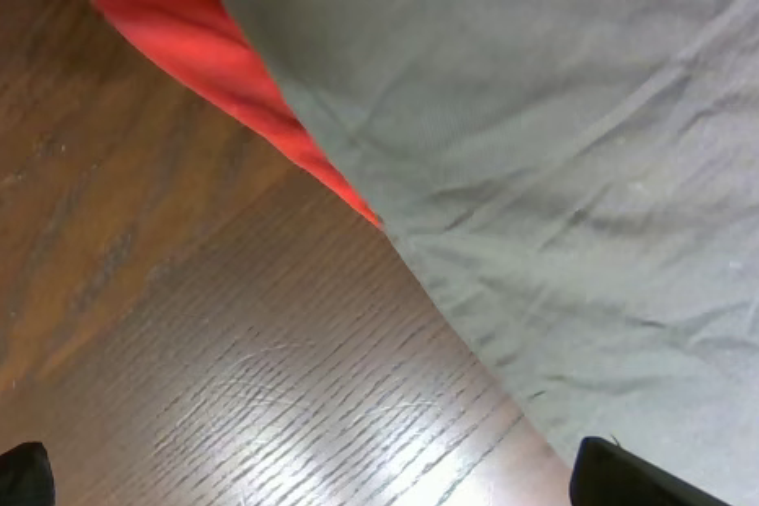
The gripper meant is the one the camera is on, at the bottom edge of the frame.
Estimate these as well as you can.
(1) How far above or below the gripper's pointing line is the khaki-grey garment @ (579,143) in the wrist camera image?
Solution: 40 mm up
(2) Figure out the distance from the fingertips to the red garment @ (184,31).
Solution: 158 mm
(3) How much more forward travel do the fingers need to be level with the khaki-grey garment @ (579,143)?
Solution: 127 mm
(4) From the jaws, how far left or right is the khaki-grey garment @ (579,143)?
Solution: 99 mm to the right
